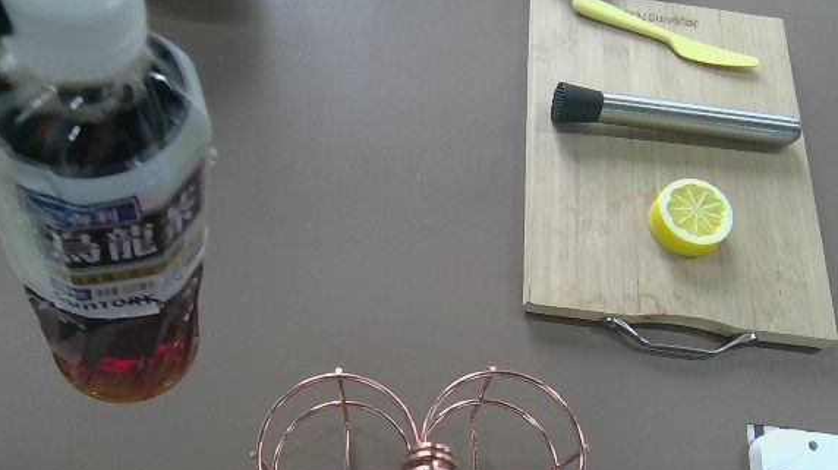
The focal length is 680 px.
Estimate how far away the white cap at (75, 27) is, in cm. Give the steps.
Actual span ≈ 2.8 cm
Edges: (12, 27), (145, 27)
Span in the image = 145 - 12 = 133 px
Distance from the camera = focal length · actual span / span in the image = 680 · 2.8 / 133 = 14.3 cm
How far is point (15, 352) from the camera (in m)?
0.484
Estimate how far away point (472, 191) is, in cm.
55.7
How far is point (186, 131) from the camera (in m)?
0.175
